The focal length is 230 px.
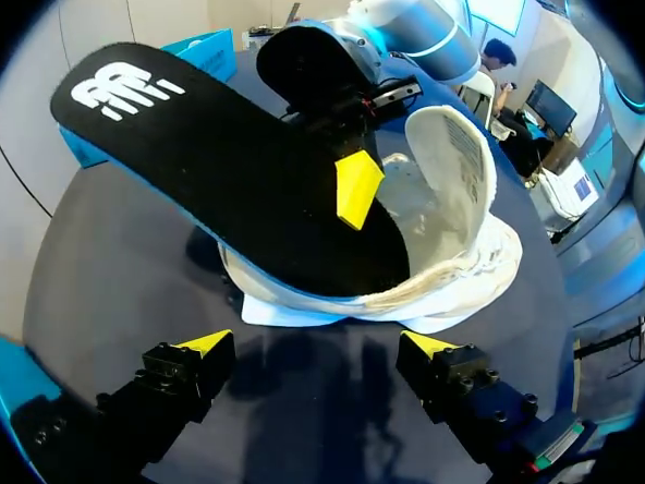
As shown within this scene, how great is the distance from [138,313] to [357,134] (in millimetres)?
252

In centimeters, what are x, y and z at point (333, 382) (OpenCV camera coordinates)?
(1.0, 11.3, 16.2)

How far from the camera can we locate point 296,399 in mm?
153

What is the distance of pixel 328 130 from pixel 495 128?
6.424ft

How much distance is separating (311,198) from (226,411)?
179mm

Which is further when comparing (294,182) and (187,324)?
(187,324)

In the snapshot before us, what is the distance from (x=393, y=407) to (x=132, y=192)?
410 millimetres

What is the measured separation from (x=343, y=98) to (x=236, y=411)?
0.847 ft

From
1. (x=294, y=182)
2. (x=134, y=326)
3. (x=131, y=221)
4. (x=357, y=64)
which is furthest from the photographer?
(x=131, y=221)

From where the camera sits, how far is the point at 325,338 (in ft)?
0.590

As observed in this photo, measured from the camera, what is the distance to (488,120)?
1.114 metres

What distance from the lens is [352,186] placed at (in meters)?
0.118

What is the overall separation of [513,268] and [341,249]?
17.5cm

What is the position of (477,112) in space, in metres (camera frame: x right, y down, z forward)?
(1.183, -0.988, 1.251)

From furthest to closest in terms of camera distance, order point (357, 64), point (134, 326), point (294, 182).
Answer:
point (134, 326) > point (357, 64) > point (294, 182)

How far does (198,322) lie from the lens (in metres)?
0.176

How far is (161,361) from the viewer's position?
0.196 feet

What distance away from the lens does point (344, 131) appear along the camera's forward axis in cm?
13.9

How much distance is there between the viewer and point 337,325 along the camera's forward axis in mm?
186

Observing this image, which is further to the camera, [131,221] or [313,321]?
[131,221]

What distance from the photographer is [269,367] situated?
16.4 centimetres

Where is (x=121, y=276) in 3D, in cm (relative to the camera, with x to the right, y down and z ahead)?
(-22.9, 3.8, 18.6)
